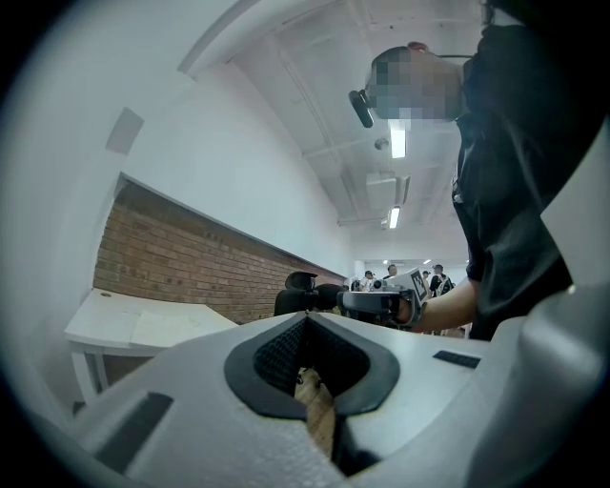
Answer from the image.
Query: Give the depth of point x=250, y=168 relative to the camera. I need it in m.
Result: 1.28
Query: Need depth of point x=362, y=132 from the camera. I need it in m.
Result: 1.81
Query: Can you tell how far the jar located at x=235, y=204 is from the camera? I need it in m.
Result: Not in the image.
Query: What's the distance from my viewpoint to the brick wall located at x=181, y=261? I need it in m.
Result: 0.86
